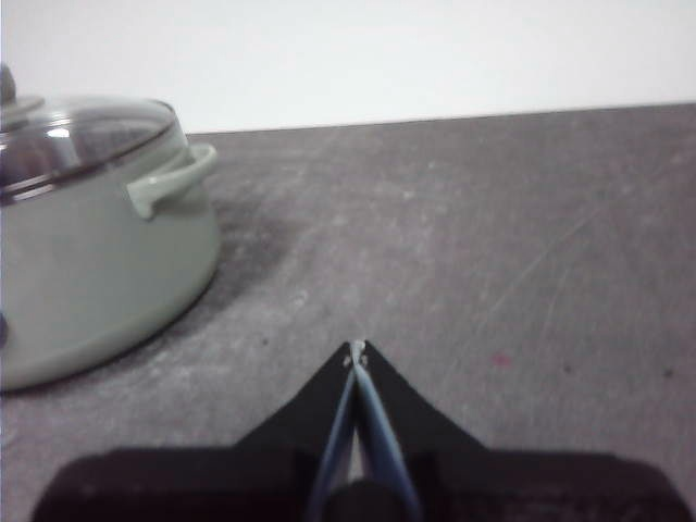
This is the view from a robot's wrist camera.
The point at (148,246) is 3 inches above the table.
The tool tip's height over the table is 5 inches.
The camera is 9 inches above the table.
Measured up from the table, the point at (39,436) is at 0 inches.
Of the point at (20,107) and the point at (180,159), the point at (20,107) is higher.
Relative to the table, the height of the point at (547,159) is 0 inches.
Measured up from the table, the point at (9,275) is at 4 inches.
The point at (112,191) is 5 inches above the table.
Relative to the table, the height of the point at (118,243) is 4 inches.
